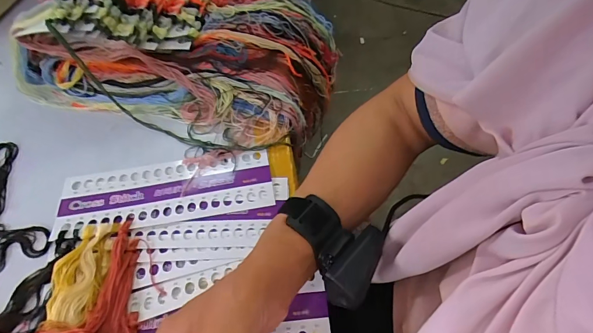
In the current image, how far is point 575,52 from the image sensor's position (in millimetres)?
179

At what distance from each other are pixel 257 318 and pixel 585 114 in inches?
9.02

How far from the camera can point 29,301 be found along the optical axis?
348 mm

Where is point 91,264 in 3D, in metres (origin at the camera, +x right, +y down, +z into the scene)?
(-0.208, 0.099, 0.355)

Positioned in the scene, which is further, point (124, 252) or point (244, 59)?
point (244, 59)

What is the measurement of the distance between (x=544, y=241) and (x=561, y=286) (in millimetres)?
21

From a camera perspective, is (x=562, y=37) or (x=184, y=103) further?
(x=184, y=103)

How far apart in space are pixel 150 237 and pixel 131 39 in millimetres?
249

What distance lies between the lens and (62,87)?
0.497 metres

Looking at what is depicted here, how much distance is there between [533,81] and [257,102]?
326mm

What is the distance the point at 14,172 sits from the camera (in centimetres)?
43.6

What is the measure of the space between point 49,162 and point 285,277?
1.210 ft

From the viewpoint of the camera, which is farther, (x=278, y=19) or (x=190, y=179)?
(x=278, y=19)

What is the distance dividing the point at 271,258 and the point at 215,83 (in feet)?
0.954

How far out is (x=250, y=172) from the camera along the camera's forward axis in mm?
419

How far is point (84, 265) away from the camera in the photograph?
0.354 m

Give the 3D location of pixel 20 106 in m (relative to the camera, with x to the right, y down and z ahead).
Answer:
(-0.392, -0.086, 0.496)

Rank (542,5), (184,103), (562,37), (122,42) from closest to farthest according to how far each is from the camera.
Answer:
(562,37) → (542,5) → (122,42) → (184,103)

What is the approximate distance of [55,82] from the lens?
50.5 cm

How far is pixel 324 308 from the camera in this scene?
0.336 m

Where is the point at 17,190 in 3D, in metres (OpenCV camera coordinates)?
(-0.337, 0.029, 0.422)

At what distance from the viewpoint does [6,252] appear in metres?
0.376

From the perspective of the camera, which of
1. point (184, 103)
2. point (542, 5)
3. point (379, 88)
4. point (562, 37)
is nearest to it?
point (562, 37)
